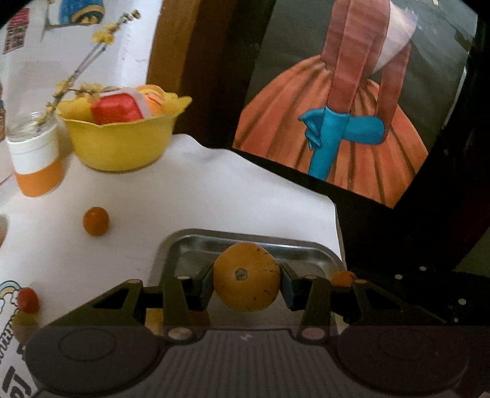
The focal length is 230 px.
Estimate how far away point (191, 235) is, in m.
0.239
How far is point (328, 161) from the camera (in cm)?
63.1
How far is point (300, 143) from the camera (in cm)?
61.8
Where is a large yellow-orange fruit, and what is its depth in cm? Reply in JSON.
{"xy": [245, 272], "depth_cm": 12.9}
